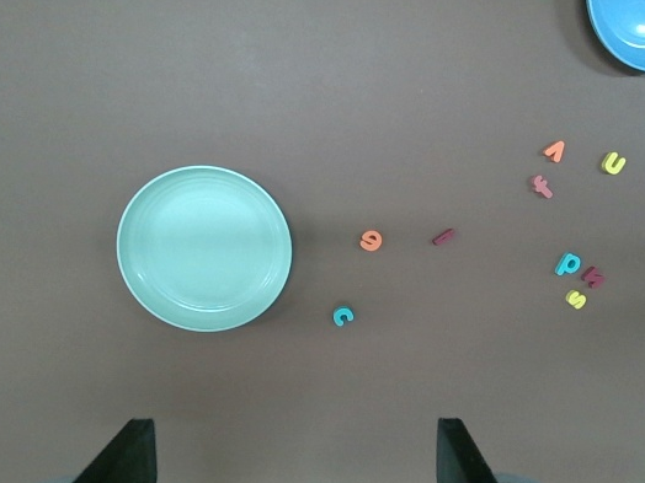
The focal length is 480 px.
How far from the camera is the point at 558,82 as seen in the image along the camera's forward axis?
0.571 metres

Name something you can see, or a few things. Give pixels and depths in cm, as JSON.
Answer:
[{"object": "green plate", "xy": [203, 250], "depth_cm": 57.3}]

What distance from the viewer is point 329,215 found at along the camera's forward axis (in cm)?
58.1

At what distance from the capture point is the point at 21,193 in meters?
0.545

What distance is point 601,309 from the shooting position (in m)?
0.642

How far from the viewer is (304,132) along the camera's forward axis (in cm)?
55.8

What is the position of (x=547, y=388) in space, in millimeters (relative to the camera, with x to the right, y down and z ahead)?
(317, 208, 662)

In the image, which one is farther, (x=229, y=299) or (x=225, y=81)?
(x=229, y=299)

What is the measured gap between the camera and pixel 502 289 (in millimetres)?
623

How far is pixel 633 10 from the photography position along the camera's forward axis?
1.830ft

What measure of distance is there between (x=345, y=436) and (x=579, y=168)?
1.536 feet

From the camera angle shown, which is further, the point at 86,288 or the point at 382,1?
the point at 86,288

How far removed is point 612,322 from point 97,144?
27.55 inches

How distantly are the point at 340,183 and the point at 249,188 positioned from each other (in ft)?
0.356

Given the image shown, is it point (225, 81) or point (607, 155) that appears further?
point (607, 155)

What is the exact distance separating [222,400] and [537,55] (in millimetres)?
580

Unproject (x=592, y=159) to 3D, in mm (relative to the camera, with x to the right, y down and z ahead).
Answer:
(341, -104, 595)

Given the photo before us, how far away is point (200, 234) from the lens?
22.38 inches
